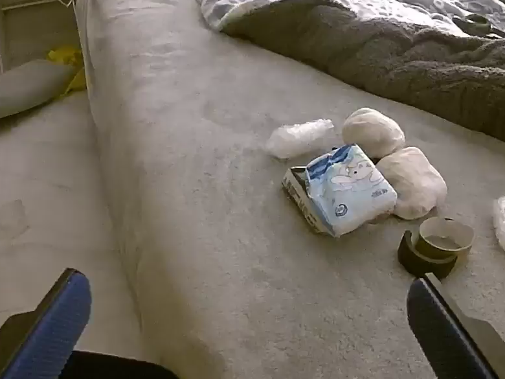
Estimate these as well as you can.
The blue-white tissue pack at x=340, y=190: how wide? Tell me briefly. Just about 7.2 cm.
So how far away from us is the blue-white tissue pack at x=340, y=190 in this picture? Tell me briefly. Looks like 30.2 cm.
